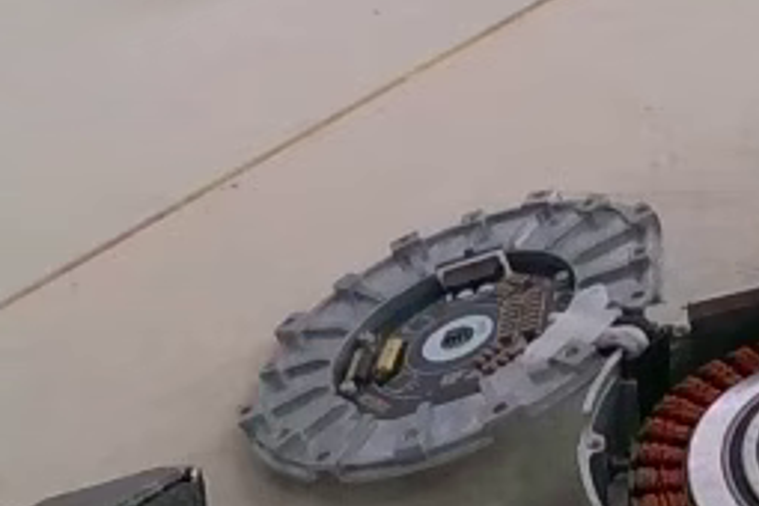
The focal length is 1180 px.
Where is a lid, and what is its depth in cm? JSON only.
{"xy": [486, 316], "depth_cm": 23.2}
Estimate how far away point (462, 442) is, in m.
0.200
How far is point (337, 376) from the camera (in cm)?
22.8
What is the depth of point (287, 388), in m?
0.229
